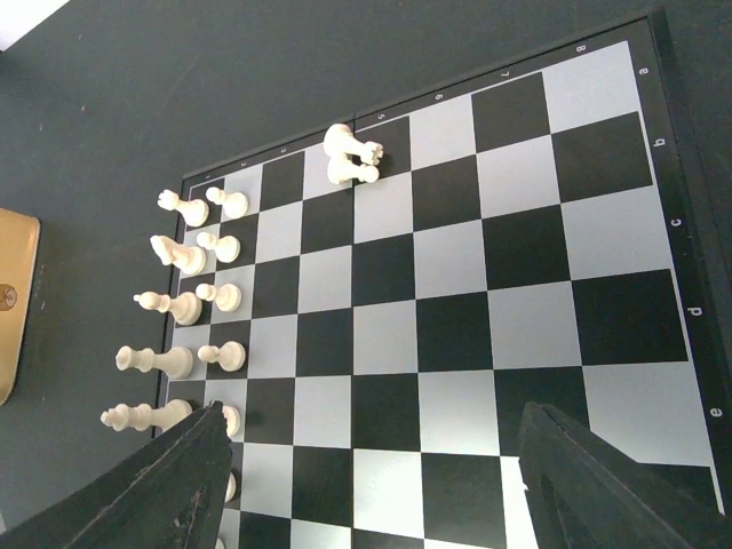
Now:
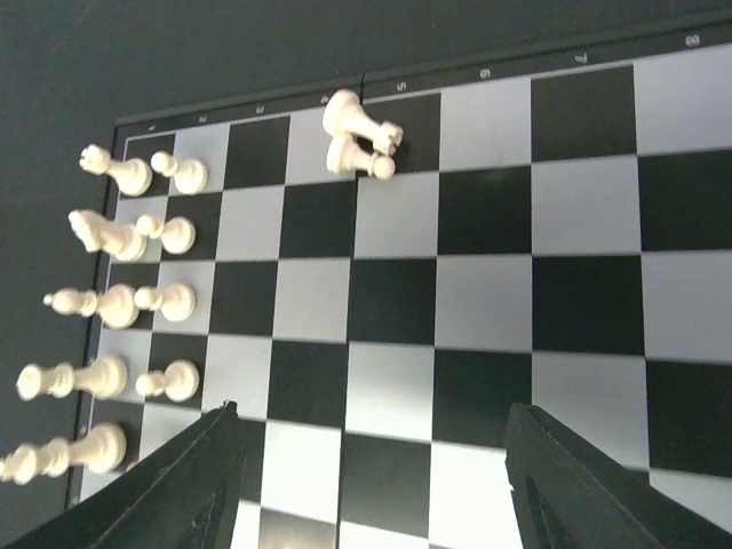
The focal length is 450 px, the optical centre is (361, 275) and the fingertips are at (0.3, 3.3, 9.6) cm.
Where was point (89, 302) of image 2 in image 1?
[165, 302]
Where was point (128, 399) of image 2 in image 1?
[194, 379]
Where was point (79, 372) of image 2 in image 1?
[158, 356]
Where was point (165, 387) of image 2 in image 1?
[220, 359]
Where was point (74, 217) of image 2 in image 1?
[154, 239]
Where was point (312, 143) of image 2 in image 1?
[321, 168]
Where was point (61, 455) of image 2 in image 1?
[145, 416]
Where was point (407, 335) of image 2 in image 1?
[396, 295]
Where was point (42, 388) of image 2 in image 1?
[132, 363]
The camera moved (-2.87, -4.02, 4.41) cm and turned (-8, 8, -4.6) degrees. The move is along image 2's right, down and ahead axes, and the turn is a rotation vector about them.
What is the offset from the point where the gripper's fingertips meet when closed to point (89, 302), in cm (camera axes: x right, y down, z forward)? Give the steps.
In image 1: (165, 302)
Lens distortion: small
With the camera's turn undone = (165, 302) rotated by (8, -8, 4.6) degrees = (85, 219)
Parallax in y = 219 − 302 = -83 px
Pixels from centre = 219 − 275 = -56 px
Depth = (focal length × move down − pixels from centre × move ahead) ÷ parallax = (450 × (-4.02) − (-56) × 4.41) ÷ (-83) = (-1809 − (-246.96)) ÷ (-83) = -1562.04 ÷ (-83) = 18.8 cm
Right of the camera = (x − centre x) × depth ÷ focal length = (89 − 361) × 18.8 ÷ 450 = -11.4 cm
Down from the camera = (y − centre y) × depth ÷ focal length = (302 − 275) × 18.8 ÷ 450 = 1.1 cm
From the fingertips = (right, down, depth) − fingertips = (-11.4, 1.1, 18.8) − (0.3, 3.3, 9.6) = (-11.7, -2.2, 9.2) cm
Would closing now pinch that exact spot? no
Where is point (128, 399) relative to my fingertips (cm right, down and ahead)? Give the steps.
In image 1: (194, 379)
Lens distortion: small
With the camera's turn undone = (194, 379) rotated by (8, -8, 4.6) degrees = (117, 302)
Parallax in y = 302 − 399 = -97 px
Pixels from centre = 302 − 275 = 27 px
Depth = (focal length × move down − pixels from centre × move ahead) ÷ parallax = (450 × (-4.02) − 27 × 4.41) ÷ (-97) = (-1809 − 119.07) ÷ (-97) = -1928.07 ÷ (-97) = 19.9 cm
Right of the camera ≈ -10.4 cm
Down from the camera ≈ 5.6 cm
From the fingertips = (right, down, depth) − fingertips = (-10.4, 5.6, 19.9) − (0.3, 3.3, 9.6) = (-10.7, 2.3, 10.3) cm
Would closing now pinch that exact spot? no
